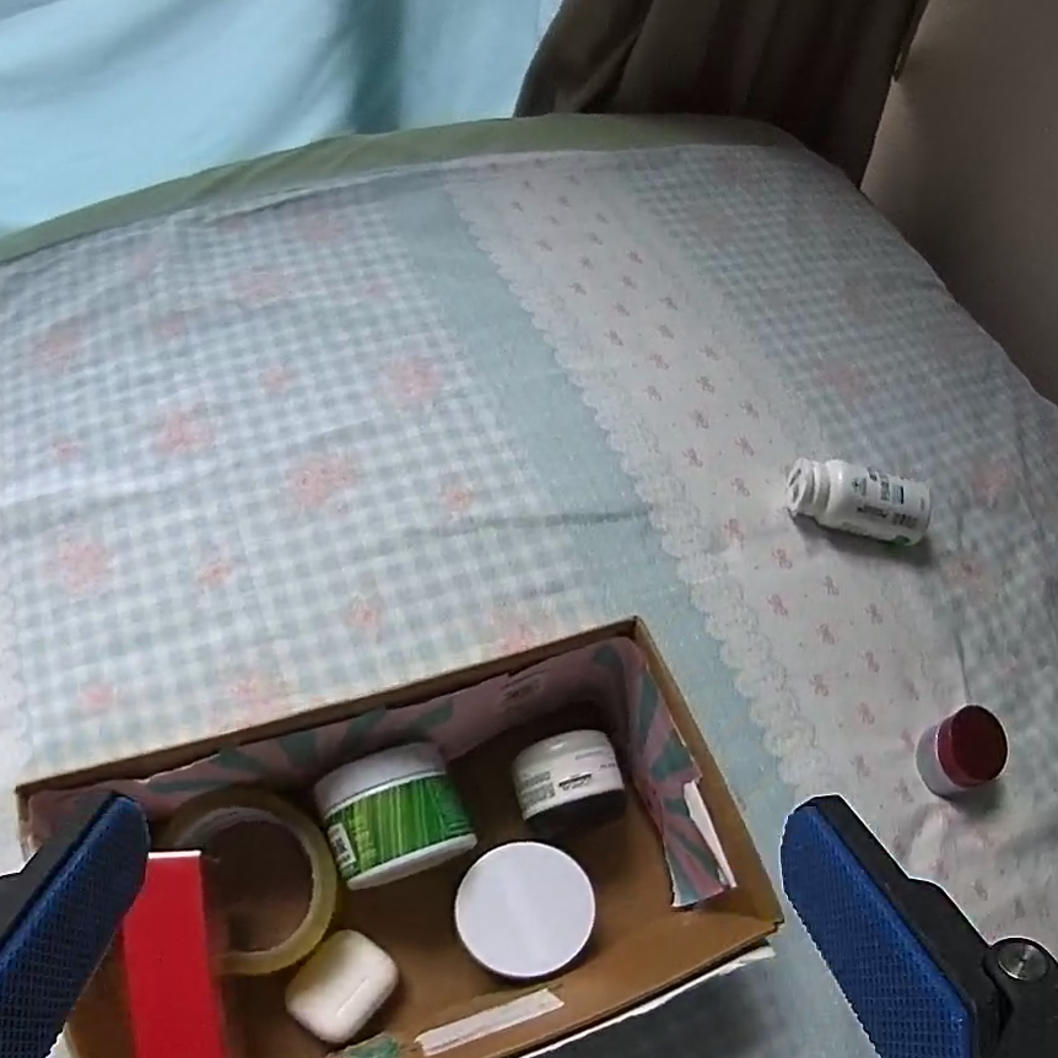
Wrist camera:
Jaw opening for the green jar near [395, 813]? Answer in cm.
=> 6.7cm
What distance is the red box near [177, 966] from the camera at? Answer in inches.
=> 11.1in
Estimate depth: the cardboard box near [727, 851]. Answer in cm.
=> 32.0cm
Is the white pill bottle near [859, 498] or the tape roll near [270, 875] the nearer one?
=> The tape roll
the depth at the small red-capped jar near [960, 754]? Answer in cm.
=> 39.8cm
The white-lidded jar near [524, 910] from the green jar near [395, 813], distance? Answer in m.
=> 0.080m
